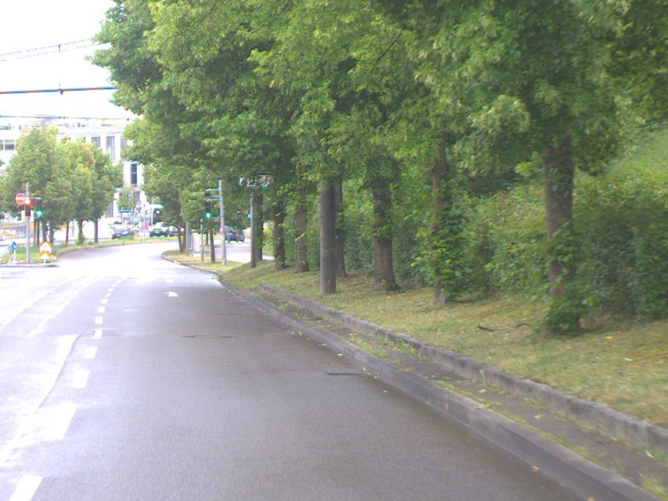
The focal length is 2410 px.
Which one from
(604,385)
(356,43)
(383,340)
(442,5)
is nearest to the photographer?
(604,385)

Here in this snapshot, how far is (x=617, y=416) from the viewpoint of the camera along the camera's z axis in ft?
53.9

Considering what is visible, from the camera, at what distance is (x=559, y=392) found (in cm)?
1894

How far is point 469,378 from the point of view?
75.5 ft

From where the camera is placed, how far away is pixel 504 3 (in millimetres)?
24222

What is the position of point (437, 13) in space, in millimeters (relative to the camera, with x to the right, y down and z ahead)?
(1091, -2463, 25339)

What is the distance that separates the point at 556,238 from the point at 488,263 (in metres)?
4.70

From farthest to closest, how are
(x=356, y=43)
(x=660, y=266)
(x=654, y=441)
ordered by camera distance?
1. (x=356, y=43)
2. (x=660, y=266)
3. (x=654, y=441)

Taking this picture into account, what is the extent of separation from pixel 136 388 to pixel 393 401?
10.4 feet

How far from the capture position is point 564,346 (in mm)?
23314

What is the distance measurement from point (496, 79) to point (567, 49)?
0.85m

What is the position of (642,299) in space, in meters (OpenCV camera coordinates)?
(3.21, 0.51, 25.27)

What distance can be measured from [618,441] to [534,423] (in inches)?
71.9

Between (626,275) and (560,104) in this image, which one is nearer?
(560,104)

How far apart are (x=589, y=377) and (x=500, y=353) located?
13.2 feet

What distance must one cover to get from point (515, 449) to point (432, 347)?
33.0 feet

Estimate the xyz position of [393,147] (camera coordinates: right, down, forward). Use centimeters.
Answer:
(89, -153, 3619)

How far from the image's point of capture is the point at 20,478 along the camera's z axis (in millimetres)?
15003

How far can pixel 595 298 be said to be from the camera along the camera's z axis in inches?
947

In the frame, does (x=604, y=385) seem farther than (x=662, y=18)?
No

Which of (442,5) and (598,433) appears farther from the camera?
(442,5)

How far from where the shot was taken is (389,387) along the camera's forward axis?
24282 mm

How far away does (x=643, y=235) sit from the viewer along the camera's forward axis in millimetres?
24479
